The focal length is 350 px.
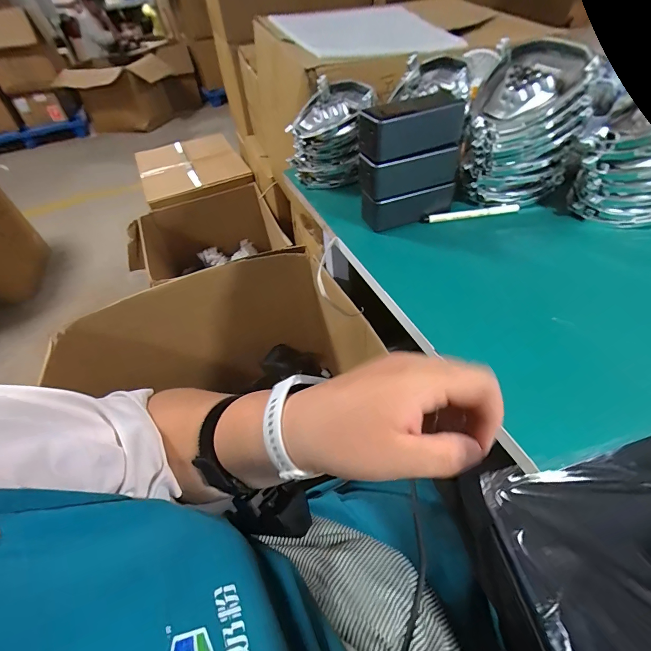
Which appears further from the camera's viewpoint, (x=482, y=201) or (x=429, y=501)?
(x=482, y=201)

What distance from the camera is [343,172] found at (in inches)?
24.08

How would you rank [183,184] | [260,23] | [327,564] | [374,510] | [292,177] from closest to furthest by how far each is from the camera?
[327,564]
[374,510]
[292,177]
[260,23]
[183,184]

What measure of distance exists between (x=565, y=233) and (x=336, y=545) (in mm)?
493

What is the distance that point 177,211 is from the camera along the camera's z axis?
149.3cm

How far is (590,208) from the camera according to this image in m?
0.493

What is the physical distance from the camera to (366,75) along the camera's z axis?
0.659 metres

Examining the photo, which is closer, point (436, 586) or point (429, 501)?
point (436, 586)

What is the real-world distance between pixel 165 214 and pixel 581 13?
5.938 feet

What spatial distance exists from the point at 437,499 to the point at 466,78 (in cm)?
56.1

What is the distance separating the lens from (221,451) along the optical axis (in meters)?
0.259

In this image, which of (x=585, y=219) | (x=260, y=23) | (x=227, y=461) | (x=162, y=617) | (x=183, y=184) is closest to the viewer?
(x=162, y=617)

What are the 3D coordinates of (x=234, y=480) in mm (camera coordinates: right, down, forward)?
(-68, 116, 264)

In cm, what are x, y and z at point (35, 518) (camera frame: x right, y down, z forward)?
(-14.2, 9.5, 17.3)

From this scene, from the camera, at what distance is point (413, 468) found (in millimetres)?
175

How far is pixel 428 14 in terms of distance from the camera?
1104mm

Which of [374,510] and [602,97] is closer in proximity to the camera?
[374,510]

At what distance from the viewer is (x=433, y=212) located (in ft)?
1.744

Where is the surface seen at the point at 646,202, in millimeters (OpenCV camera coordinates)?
(421, -162, 462)

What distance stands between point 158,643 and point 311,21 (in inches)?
44.17

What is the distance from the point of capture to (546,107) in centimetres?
45.7

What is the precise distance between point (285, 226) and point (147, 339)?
0.671 m

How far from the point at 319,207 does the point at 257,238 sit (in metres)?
1.152
